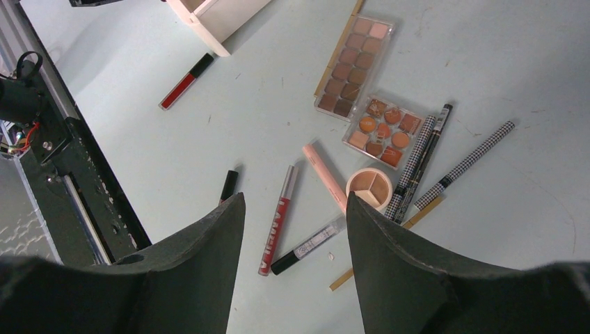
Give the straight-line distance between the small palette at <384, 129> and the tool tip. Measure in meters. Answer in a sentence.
Measured from the fingertips, the small palette at <384, 129> is 0.224 m away.
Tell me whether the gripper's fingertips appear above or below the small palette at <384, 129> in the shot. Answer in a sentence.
The gripper's fingertips appear below the small palette at <384, 129> in the shot.
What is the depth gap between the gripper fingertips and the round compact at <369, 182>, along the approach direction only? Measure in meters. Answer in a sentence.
The fingertips would come level with the round compact at <369, 182> after a forward move of 0.111 m.
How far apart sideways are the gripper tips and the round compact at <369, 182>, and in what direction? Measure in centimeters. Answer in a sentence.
Centering the tool tip on the round compact at <369, 182> calls for a sideways translation of 8.1 cm right.
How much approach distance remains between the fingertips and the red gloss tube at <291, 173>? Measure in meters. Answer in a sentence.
Looking down the gripper's axis, the fingertips are behind the red gloss tube at <291, 173> by 0.139 m.
